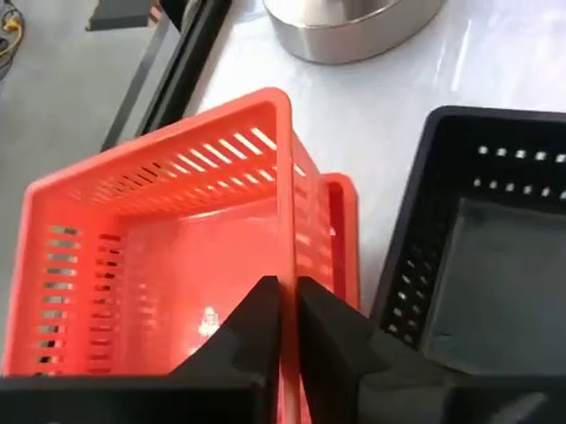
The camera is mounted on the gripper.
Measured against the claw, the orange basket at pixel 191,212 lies left.
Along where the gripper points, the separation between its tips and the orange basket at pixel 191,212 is 87 millimeters.
